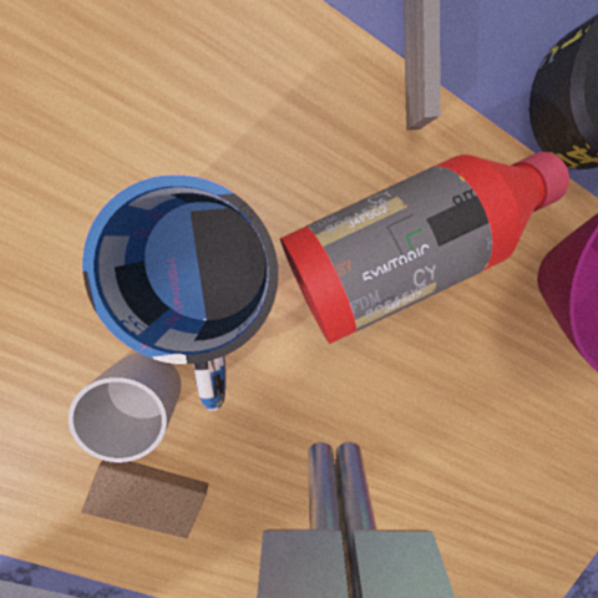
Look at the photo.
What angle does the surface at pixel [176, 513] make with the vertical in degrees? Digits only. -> 90
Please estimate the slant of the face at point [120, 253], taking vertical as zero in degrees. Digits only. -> 0
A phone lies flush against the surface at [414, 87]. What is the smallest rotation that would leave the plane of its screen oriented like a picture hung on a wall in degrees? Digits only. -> 0
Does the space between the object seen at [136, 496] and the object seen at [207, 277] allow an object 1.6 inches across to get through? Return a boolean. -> true
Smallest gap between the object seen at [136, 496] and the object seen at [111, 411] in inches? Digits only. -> 1.3
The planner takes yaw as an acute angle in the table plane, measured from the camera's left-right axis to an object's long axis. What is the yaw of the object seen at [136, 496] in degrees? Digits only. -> 24
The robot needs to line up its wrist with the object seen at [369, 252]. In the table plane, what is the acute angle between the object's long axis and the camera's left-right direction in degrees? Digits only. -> 24
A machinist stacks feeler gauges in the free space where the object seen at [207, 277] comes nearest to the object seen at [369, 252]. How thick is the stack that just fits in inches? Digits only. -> 0.2
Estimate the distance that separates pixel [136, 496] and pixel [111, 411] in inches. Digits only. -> 2.5
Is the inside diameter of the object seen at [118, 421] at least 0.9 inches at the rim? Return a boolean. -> true
